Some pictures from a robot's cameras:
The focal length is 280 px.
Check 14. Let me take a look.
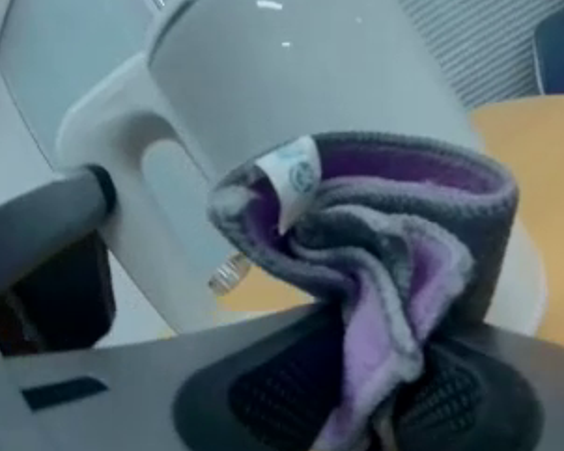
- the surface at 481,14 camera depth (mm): 449
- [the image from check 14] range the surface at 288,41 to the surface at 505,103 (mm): 518
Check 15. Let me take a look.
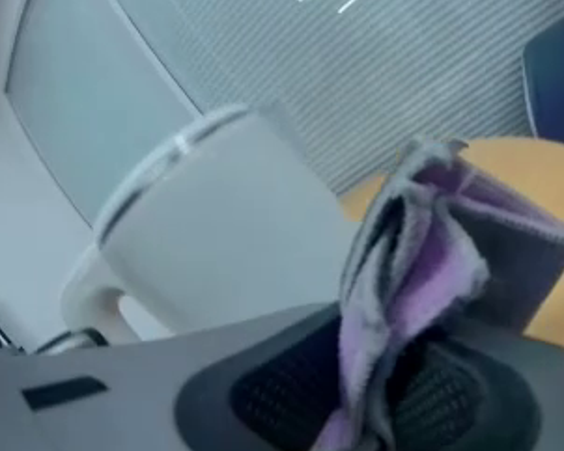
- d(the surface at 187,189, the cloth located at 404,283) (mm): 98
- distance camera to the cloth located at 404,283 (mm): 82
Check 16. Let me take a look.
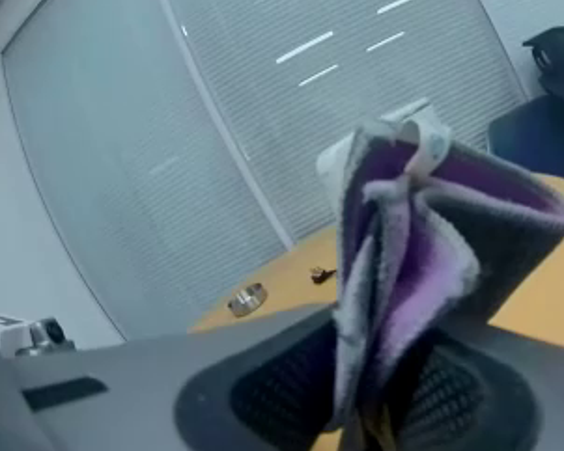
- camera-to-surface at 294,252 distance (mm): 993
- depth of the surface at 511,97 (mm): 729
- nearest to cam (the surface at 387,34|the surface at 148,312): surface at 387,34
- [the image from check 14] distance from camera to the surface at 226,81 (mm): 96
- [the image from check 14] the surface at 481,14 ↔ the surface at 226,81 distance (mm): 768
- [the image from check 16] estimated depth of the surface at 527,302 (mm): 252
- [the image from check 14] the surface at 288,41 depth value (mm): 86
